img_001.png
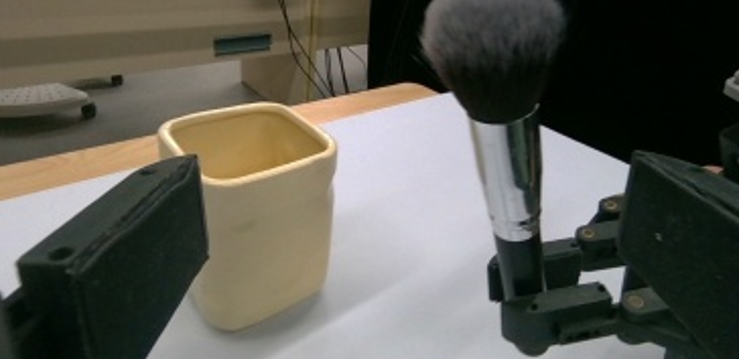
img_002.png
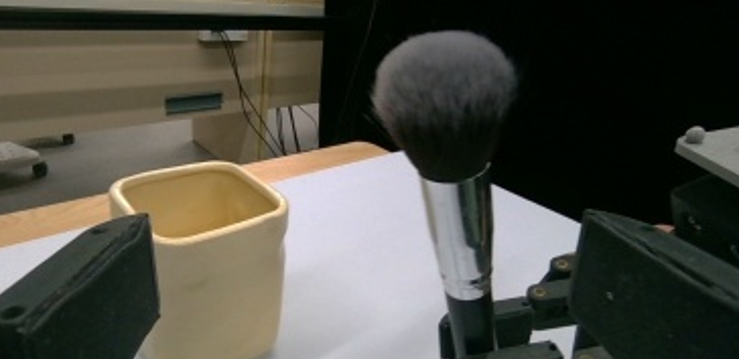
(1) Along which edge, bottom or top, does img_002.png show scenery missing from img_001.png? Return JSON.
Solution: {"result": "top"}
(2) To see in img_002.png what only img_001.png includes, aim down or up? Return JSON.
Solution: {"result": "down"}
